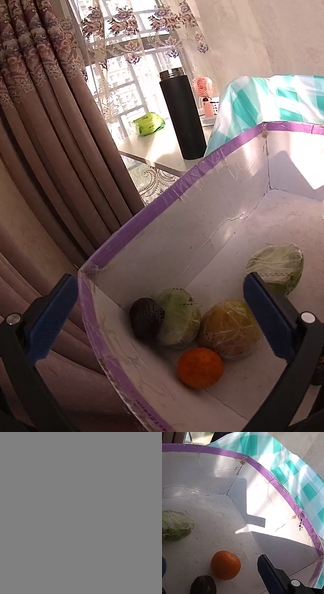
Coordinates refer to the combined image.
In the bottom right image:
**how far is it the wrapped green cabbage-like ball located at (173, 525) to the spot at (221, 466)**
around 16.0 cm

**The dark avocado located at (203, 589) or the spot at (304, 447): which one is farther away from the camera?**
the spot at (304, 447)

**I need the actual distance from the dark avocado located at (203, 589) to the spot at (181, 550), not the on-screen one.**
around 7.7 cm

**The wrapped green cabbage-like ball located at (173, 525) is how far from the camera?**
around 15.6 cm

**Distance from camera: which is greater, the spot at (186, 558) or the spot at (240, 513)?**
the spot at (240, 513)

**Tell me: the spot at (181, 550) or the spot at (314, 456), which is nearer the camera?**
the spot at (181, 550)

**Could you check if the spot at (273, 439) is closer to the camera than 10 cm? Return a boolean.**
false

